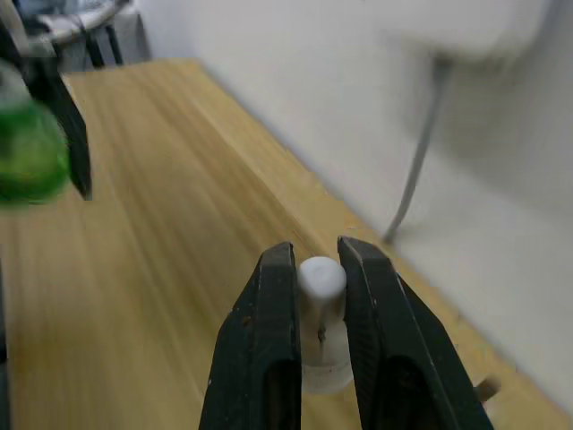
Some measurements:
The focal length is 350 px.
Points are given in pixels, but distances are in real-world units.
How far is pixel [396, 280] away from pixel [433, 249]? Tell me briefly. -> Roughly 221mm.
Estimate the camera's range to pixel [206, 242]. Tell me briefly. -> Close to 308mm.
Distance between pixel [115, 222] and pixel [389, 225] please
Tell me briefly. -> Just about 244mm.
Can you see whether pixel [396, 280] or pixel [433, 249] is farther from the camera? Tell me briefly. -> Pixel [433, 249], it's more distant.
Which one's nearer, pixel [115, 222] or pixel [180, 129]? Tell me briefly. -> Should be pixel [115, 222].
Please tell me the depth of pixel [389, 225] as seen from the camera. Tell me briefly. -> It's about 305mm away.
